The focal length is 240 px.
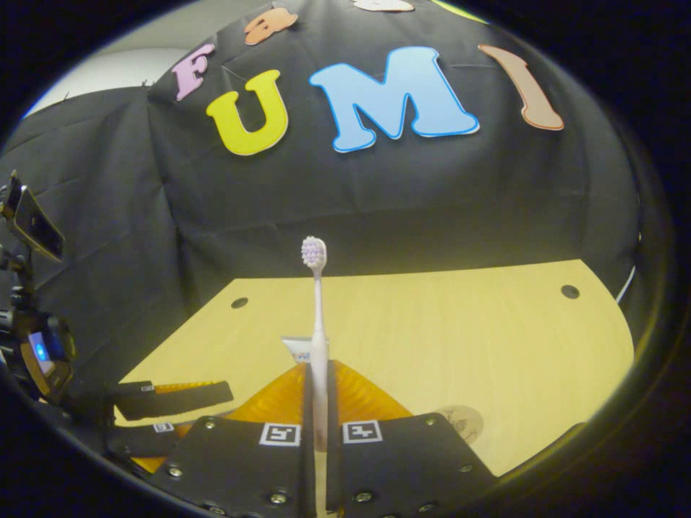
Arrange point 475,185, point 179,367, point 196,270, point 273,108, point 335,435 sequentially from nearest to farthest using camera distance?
point 335,435 < point 179,367 < point 475,185 < point 273,108 < point 196,270

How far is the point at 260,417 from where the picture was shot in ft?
0.226

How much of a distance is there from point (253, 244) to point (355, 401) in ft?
2.406

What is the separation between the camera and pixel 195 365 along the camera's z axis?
0.322 meters

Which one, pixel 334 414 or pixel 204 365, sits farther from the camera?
pixel 204 365

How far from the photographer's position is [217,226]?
0.752 meters

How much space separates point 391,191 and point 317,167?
0.675ft

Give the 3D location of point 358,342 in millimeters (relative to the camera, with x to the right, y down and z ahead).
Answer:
(25, 156, 363)

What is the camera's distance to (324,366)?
5.03 inches

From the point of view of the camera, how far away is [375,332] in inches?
15.02

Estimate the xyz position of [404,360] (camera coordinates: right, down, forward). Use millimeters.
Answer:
(93, 169, 308)

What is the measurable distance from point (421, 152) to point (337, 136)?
0.208 m

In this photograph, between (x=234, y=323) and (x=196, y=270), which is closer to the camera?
(x=234, y=323)

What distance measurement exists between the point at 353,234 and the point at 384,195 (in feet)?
0.488

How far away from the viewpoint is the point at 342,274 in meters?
0.690

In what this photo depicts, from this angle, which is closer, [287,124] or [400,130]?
[400,130]

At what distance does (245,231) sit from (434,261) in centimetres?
59.8

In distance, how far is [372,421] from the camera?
0.066 meters

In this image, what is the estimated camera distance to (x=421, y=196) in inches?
19.89

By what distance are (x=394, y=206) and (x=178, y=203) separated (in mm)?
868

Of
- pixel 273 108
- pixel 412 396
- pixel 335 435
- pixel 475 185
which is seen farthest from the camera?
pixel 273 108

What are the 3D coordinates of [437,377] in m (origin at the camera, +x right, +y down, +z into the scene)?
(0.134, 0.182, 0.264)

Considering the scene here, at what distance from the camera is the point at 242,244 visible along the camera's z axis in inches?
29.56
